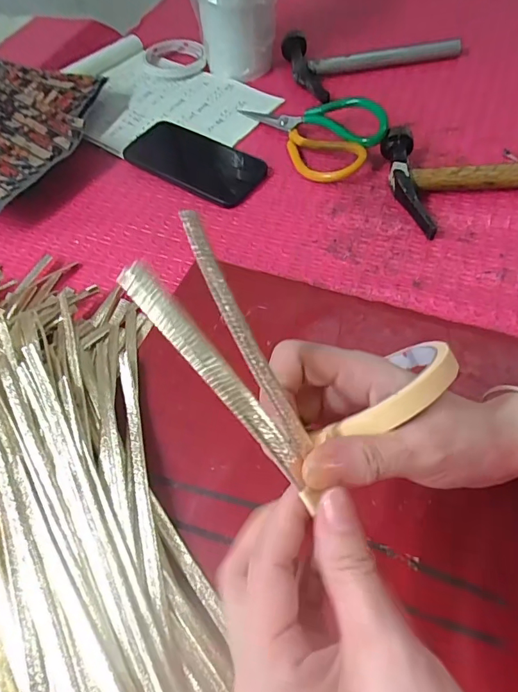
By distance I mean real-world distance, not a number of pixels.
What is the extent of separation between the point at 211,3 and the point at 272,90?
117mm

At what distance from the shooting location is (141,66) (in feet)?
2.078

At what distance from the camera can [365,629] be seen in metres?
0.134

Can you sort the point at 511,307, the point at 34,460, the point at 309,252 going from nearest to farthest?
the point at 34,460, the point at 511,307, the point at 309,252

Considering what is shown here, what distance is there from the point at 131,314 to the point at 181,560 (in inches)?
8.01

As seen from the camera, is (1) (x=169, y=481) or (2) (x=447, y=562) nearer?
(2) (x=447, y=562)

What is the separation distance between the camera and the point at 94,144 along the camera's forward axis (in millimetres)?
558

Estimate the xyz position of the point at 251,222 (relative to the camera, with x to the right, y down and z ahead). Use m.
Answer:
(-0.008, -0.127, 0.469)

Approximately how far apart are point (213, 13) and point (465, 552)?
0.625 meters

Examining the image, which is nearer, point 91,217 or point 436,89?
point 91,217

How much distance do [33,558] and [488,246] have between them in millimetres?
432

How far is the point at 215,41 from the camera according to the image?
0.586 meters

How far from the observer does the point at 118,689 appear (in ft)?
0.727

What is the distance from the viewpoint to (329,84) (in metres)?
0.612

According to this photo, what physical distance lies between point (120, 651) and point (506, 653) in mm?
199

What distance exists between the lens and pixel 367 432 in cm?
18.1

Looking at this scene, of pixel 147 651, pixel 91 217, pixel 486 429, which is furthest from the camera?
pixel 91 217

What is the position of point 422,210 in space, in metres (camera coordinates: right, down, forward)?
(0.156, -0.129, 0.435)

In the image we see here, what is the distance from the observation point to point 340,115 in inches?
20.49

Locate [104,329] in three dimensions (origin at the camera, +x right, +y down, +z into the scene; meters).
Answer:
(-0.132, -0.014, 0.389)

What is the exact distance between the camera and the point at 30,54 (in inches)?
26.86

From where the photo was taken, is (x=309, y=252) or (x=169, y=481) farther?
(x=309, y=252)

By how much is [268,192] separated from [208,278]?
0.363 meters
